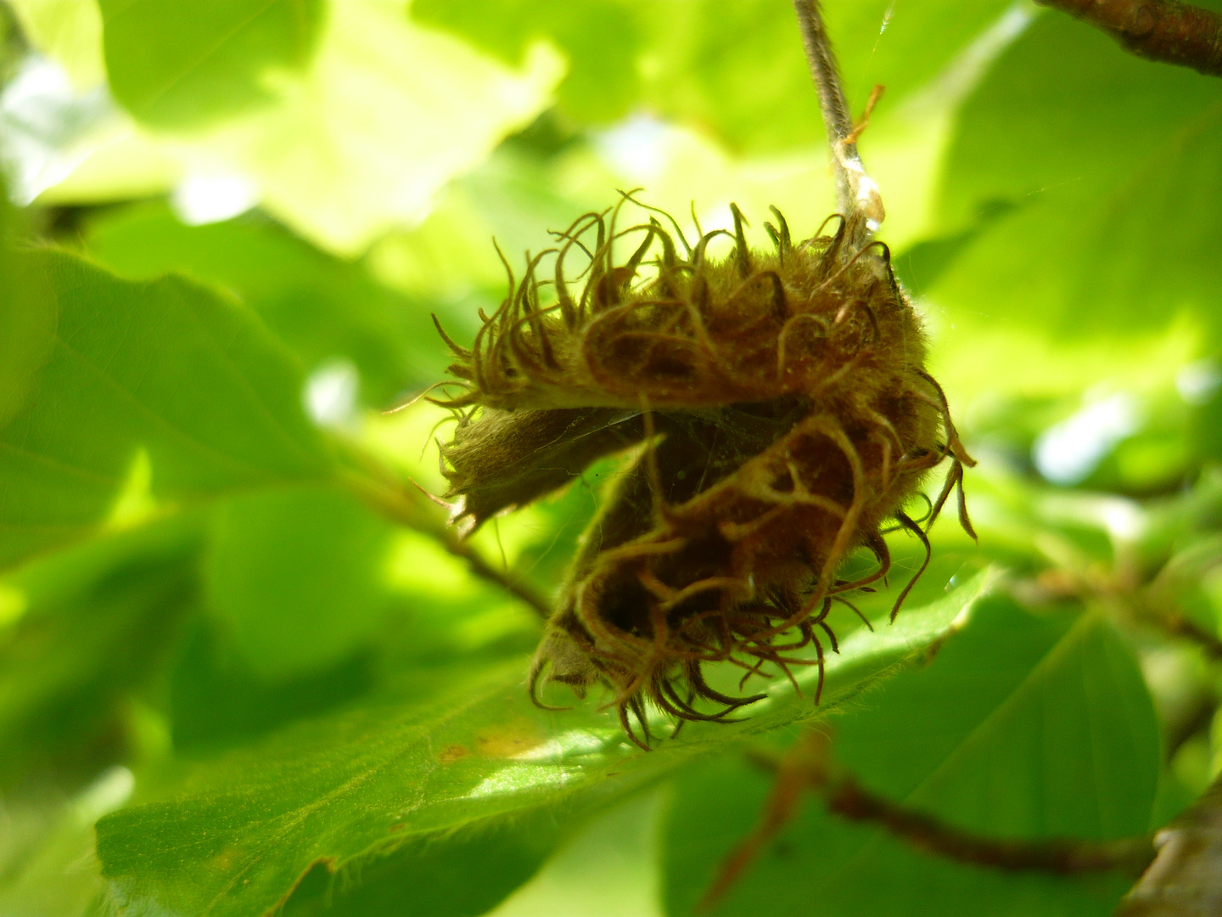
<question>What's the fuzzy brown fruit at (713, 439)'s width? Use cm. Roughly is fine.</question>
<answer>The fuzzy brown fruit at (713, 439): about 2cm.</answer>
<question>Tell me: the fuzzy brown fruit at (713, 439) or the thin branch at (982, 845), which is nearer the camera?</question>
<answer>The fuzzy brown fruit.</answer>
